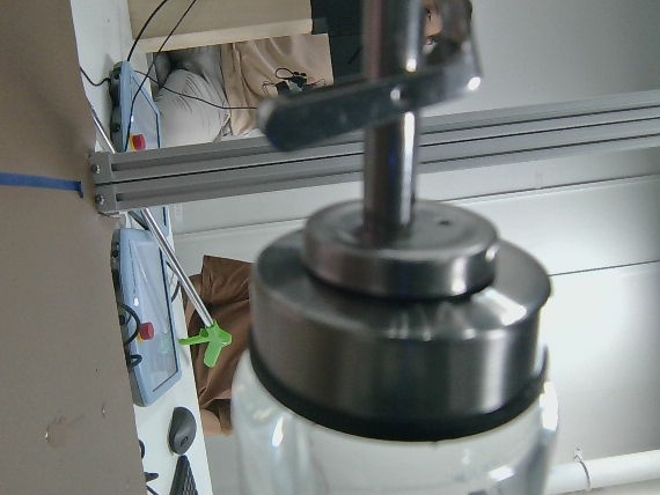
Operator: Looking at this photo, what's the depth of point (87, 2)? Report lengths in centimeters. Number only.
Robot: 91.1
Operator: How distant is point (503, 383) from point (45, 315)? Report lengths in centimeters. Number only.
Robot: 40.4
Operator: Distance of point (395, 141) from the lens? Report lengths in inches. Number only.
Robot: 7.1
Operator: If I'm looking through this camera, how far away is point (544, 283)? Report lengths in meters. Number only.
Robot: 0.210
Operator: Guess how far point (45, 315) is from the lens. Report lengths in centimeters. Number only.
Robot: 44.9
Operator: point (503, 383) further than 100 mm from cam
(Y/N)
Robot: Y.
